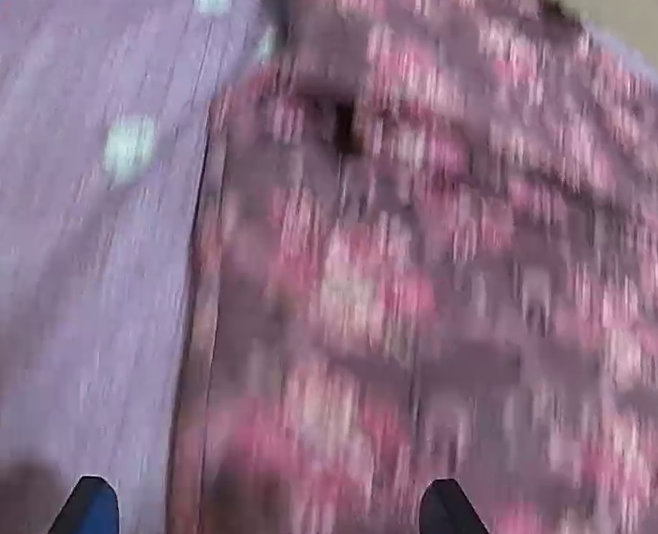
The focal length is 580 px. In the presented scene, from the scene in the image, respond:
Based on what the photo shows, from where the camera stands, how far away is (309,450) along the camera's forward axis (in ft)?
0.529

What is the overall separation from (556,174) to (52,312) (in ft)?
0.775

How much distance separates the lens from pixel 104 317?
7.13 inches

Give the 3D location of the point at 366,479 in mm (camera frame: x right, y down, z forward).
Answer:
(12, 61, 161)

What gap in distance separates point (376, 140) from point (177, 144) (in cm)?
8.3

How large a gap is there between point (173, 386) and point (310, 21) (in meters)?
0.182

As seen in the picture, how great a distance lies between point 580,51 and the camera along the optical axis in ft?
1.420

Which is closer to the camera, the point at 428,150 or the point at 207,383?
the point at 207,383

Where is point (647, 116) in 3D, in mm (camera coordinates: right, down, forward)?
(266, -131, 422)

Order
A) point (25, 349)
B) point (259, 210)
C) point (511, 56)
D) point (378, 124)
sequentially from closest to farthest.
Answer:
1. point (25, 349)
2. point (259, 210)
3. point (378, 124)
4. point (511, 56)

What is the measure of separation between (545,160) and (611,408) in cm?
12.1

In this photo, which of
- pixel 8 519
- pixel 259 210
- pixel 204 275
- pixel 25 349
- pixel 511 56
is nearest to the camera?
pixel 8 519

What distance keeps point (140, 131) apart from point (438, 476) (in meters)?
0.178

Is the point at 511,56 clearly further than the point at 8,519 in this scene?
Yes

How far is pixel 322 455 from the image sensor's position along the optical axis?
0.161m

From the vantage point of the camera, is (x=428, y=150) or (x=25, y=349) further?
(x=428, y=150)

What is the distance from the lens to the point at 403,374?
188 millimetres

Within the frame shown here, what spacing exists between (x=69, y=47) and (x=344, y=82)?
5.21 inches

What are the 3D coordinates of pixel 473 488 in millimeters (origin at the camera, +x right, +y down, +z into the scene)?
(48, 70, 173)

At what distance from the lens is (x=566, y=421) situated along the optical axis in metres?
0.204

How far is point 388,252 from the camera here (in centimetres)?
21.3

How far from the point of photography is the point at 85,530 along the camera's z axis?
0.087m

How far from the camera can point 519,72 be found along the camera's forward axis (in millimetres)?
329
